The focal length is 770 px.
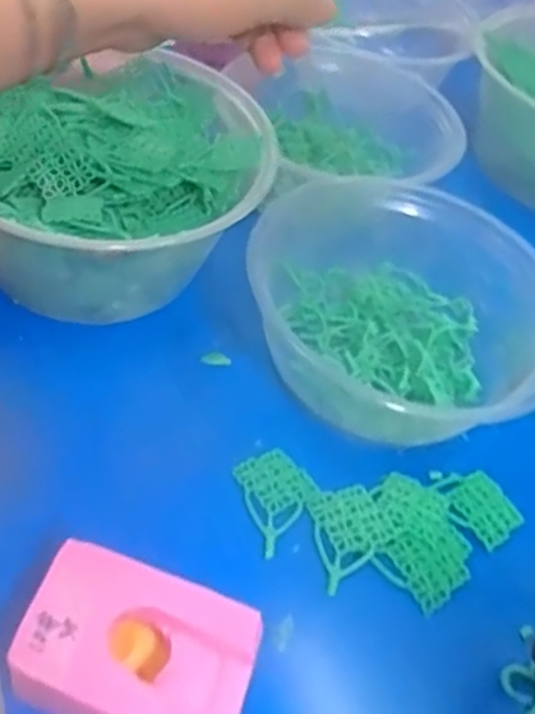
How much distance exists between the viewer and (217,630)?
0.260m

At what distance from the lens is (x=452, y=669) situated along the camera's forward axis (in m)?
0.308

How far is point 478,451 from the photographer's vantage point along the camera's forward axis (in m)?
0.373

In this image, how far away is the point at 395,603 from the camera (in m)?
0.316

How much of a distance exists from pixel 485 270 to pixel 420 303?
0.034 meters

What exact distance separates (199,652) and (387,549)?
9.6cm

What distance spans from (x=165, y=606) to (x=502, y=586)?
0.139 m

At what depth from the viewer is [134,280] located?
1.091 ft

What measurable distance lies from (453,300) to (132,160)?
0.172 metres

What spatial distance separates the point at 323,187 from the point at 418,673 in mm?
205

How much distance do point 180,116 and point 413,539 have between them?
0.228 metres

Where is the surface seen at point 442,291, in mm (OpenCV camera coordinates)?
(85, -36, 404)

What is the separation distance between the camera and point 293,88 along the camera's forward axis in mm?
466

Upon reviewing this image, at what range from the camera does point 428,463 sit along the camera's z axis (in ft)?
1.185

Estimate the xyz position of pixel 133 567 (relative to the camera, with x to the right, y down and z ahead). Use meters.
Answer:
(-0.046, 0.068, 0.268)

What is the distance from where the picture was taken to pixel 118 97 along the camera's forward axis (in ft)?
1.210

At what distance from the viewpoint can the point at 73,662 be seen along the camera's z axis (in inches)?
9.80

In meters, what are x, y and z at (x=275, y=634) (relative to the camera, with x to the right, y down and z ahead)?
(0.000, 0.095, 0.300)
